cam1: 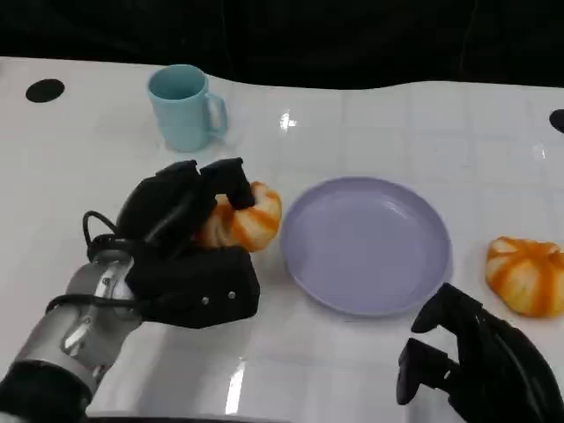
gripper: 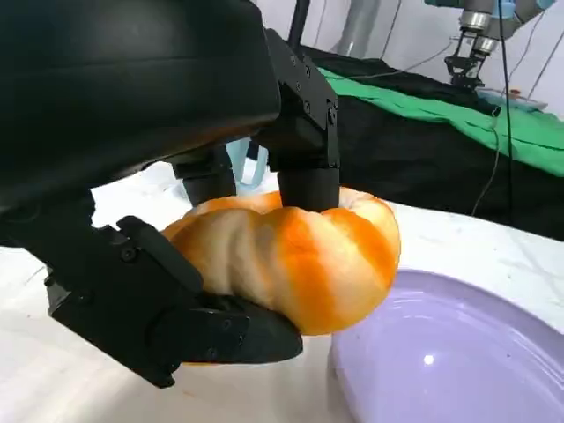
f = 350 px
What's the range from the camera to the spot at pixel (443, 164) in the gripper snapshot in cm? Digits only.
67.8
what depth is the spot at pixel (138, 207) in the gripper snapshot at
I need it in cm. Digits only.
33.9
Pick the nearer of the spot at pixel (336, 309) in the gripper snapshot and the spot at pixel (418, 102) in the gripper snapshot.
spot at pixel (336, 309) in the gripper snapshot
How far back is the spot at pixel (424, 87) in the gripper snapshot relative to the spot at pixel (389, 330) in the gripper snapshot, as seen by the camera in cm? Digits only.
69.7
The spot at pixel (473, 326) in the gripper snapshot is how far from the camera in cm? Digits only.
27.2
